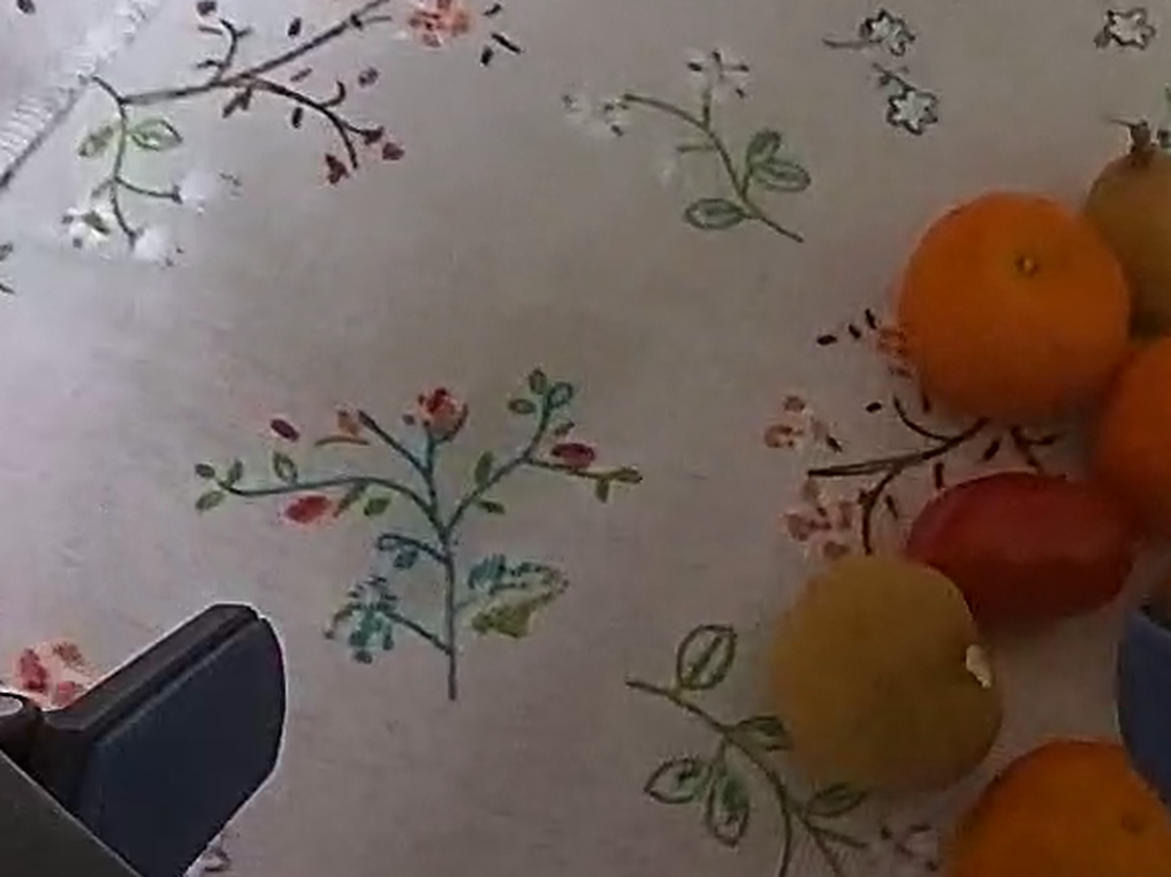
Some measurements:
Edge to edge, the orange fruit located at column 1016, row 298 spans 0.033 m.
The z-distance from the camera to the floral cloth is 0.231 m.
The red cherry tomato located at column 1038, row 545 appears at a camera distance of 0.194 m.
